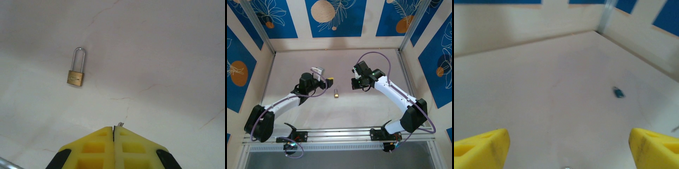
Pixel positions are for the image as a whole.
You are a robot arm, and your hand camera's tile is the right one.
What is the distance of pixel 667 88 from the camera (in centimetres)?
49.6

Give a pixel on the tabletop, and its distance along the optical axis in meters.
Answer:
[542, 91], 0.365 meters

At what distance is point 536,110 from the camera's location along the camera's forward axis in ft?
1.049

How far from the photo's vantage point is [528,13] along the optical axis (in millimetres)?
477

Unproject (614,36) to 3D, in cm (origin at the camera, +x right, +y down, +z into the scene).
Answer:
(26.2, -25.8, 74.8)

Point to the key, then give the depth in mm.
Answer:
[618,92], 410 mm

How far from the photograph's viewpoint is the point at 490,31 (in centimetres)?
43.2

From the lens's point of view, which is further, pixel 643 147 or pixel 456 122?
pixel 456 122

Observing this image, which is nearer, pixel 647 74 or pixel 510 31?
pixel 510 31

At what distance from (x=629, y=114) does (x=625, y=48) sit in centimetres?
44.6

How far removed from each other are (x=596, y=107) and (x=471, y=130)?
281 millimetres

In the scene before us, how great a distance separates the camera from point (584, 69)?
0.476 metres

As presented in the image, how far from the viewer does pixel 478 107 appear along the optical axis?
0.296m

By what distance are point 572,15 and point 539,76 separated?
36.4cm

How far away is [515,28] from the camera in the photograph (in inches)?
18.83

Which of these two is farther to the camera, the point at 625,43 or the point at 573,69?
the point at 625,43

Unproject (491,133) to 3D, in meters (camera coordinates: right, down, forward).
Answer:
(-0.046, 0.030, 0.083)

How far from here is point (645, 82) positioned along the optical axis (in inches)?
19.42

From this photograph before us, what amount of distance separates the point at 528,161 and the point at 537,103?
0.428ft
